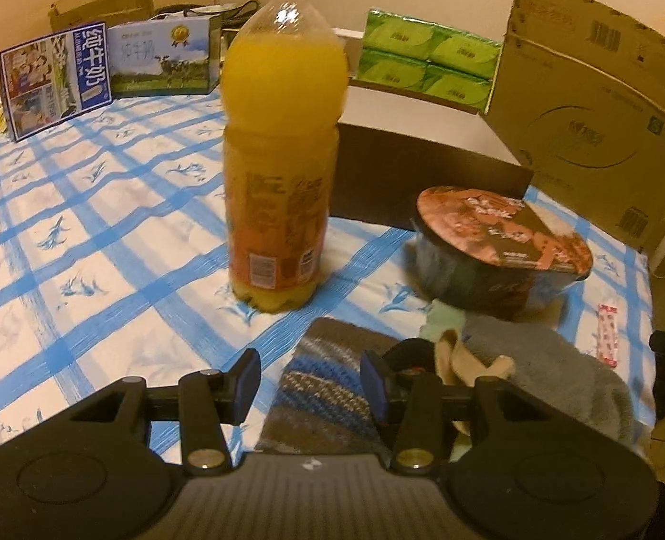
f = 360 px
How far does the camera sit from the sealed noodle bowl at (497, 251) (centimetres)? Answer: 27.8 cm
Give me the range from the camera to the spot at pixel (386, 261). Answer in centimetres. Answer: 38.2 cm
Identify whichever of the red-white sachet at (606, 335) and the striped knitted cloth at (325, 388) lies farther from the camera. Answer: The red-white sachet
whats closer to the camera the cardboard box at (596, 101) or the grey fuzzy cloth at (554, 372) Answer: The grey fuzzy cloth
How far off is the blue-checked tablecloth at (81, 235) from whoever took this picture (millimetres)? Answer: 340 mm
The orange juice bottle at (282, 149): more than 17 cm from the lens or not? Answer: Yes
